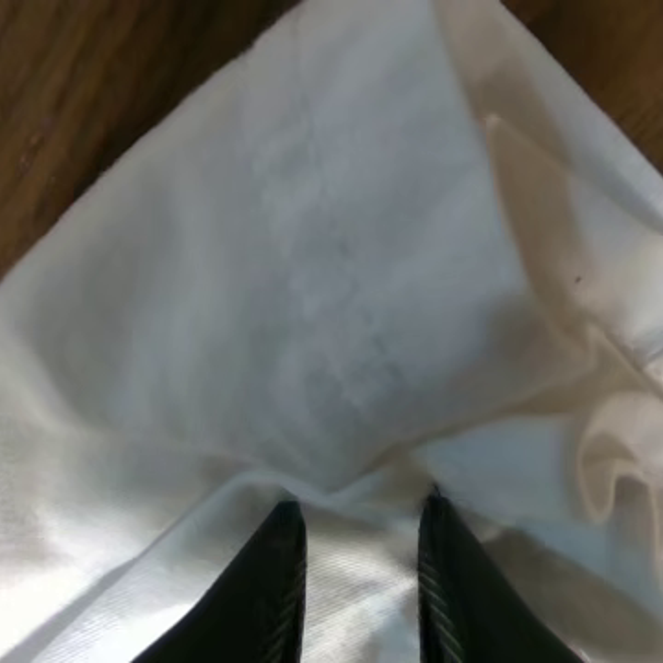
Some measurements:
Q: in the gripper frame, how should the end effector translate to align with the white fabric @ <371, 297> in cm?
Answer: right by 0.1 centimetres, then up by 4.2 centimetres
